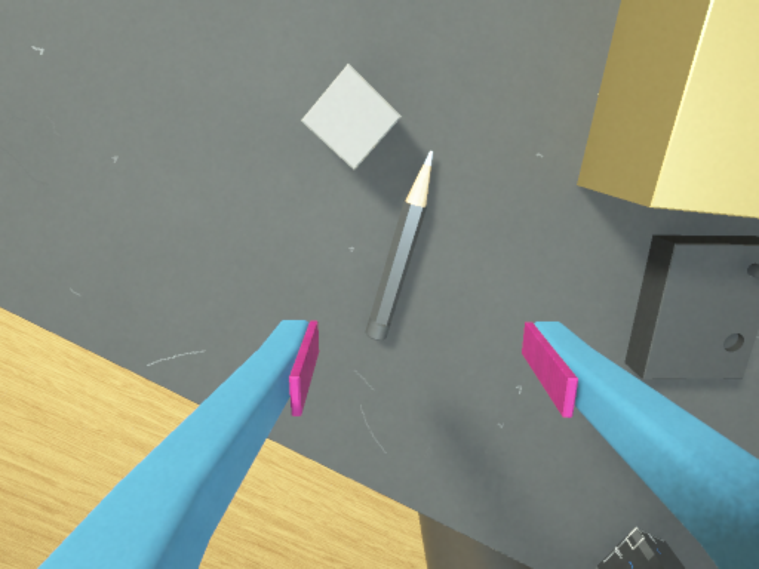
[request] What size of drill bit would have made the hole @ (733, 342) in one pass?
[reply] 1.0cm
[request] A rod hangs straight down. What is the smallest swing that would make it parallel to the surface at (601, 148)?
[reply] 0°
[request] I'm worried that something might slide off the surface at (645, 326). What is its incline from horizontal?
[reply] 90°
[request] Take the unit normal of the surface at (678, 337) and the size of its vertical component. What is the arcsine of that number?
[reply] 90°
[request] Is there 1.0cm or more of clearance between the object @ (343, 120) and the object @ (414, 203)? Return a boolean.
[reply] true
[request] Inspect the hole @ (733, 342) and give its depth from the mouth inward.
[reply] 0.4cm
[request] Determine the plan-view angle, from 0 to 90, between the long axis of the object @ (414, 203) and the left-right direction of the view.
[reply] 74°
